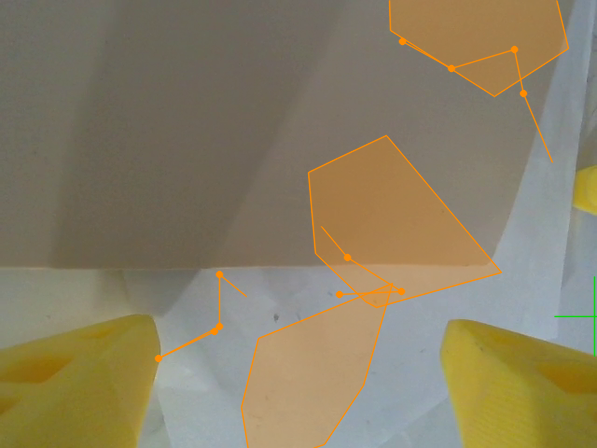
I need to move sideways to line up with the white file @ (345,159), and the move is 13 mm right.
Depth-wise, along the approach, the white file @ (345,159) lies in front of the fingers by 41 mm.
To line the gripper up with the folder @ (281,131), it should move 6 mm left and 45 mm up.
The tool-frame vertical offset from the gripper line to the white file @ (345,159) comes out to 34 mm up.
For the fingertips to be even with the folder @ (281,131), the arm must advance 31 mm.
